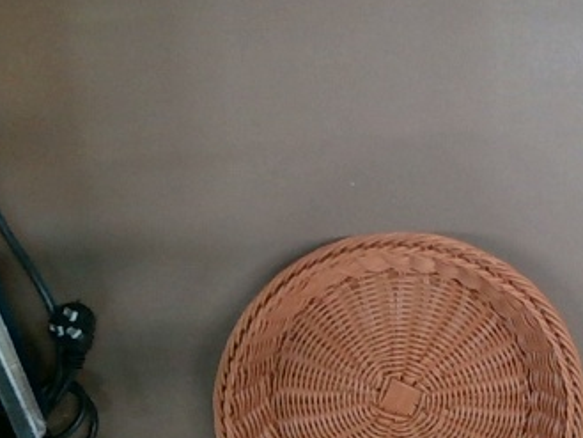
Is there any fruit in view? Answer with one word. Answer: No
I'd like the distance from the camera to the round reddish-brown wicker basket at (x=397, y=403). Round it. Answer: 56 centimetres.
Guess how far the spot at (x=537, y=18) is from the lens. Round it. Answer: 52 centimetres.
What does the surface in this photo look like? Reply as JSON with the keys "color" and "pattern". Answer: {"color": "grayish brown", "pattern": "plain"}
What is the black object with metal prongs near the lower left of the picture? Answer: It is a black electrical power plug on a cord.
